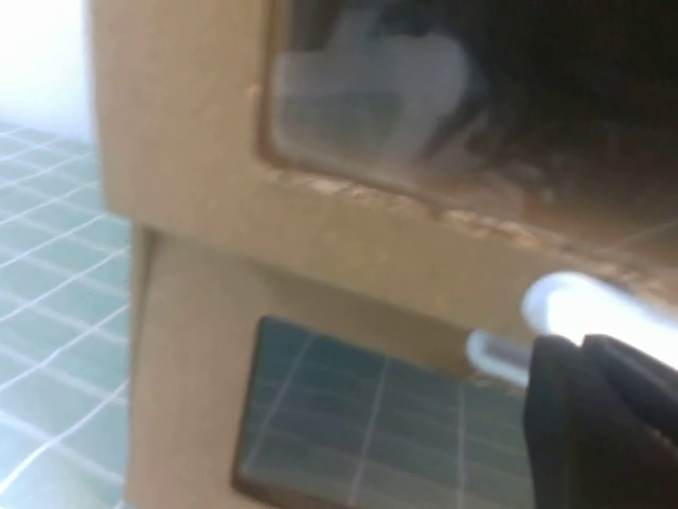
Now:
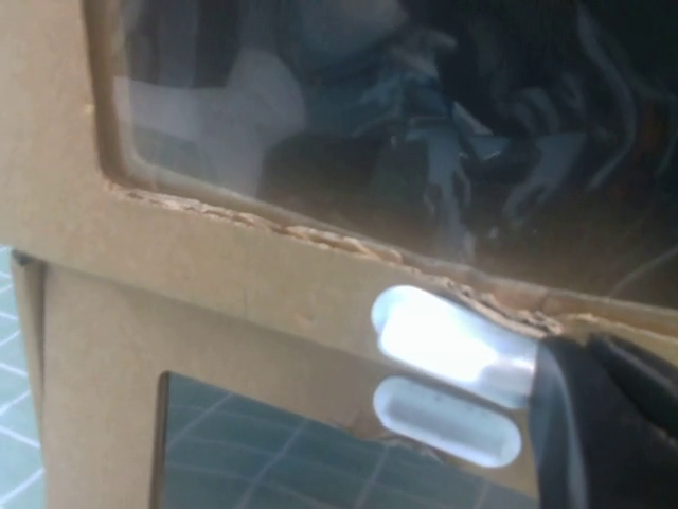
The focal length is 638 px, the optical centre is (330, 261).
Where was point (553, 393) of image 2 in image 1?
on the gripper
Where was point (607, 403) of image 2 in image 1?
on the gripper
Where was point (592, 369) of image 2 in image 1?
on the gripper
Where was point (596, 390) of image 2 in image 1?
on the gripper
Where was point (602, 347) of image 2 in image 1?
on the gripper
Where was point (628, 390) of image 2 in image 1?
on the gripper
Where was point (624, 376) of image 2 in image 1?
on the gripper
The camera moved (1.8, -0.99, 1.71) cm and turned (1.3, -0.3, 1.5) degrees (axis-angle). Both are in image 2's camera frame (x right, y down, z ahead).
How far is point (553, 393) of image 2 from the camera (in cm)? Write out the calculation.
In image 1: it moves with the camera, so can't triangulate
Depth ≈ 9.9 cm
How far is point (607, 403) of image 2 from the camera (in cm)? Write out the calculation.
In image 1: it moves with the camera, so can't triangulate
Depth ≈ 7.5 cm
